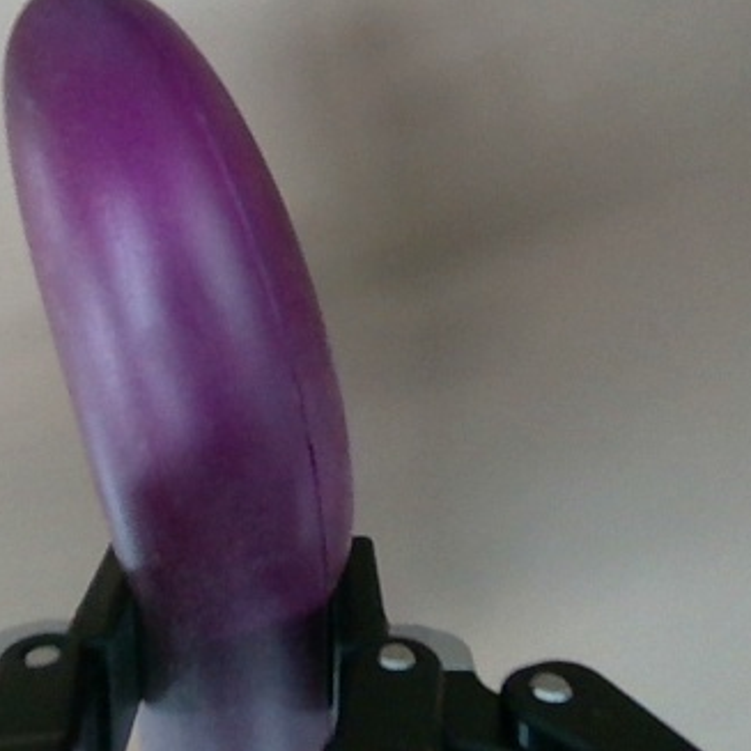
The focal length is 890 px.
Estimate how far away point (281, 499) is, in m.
0.117
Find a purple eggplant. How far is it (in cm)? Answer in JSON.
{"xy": [168, 262], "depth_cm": 10.7}
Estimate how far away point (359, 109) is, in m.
0.278
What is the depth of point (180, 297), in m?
0.108
